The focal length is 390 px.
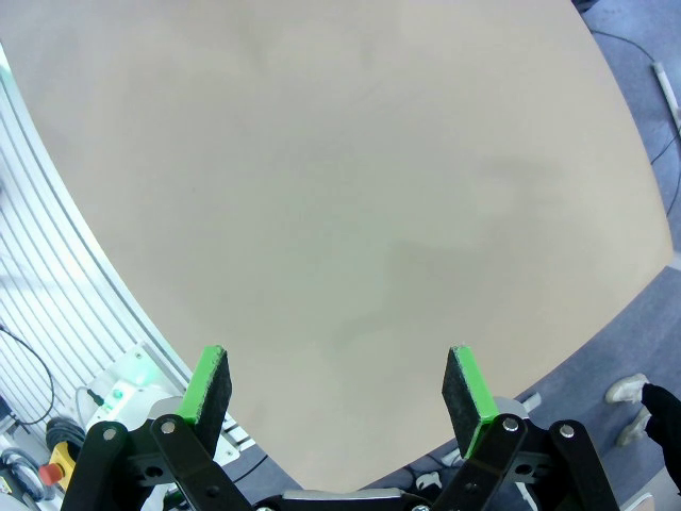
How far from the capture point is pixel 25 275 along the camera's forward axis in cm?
50.0

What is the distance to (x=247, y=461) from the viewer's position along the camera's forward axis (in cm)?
65.3

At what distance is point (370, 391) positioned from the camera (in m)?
0.42

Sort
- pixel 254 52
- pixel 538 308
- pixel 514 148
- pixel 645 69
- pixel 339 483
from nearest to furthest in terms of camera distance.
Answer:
pixel 254 52 < pixel 514 148 < pixel 538 308 < pixel 339 483 < pixel 645 69

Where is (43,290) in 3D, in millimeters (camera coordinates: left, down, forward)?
(493, 46, 506)

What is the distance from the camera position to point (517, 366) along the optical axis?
0.43 m

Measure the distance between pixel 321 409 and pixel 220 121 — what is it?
0.33 metres

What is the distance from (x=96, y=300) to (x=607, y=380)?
75.97 inches

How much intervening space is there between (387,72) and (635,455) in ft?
8.27

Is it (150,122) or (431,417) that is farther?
(431,417)

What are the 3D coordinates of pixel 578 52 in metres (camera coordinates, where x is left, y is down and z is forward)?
(-0.276, -0.244, 0.347)

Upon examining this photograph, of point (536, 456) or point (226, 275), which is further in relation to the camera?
point (226, 275)

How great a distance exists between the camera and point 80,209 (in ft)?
1.16

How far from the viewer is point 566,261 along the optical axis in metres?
0.40

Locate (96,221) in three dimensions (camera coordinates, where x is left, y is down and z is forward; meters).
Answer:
(0.263, -0.043, 0.358)

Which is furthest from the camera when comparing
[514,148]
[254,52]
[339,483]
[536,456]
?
[339,483]

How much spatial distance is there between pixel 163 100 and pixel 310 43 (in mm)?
156

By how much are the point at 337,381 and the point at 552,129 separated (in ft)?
1.20

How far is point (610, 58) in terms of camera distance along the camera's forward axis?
1175 mm

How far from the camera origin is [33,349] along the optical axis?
52.6 centimetres

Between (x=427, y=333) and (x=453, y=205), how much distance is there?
139 millimetres

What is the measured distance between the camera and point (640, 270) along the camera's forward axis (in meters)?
0.41

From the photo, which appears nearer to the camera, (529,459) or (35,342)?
(529,459)
